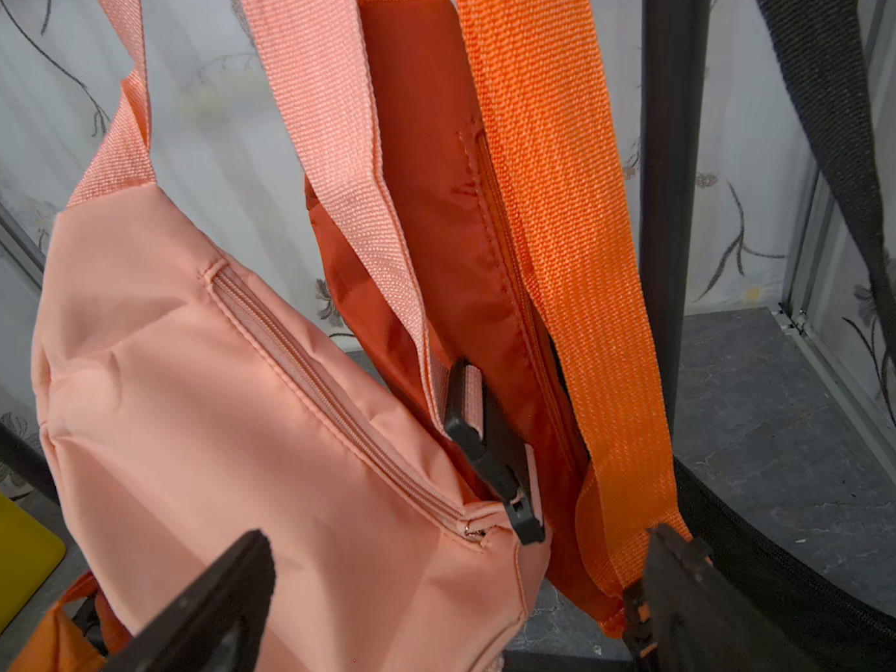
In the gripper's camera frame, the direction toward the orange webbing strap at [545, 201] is up.
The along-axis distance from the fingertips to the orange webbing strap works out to six centimetres.
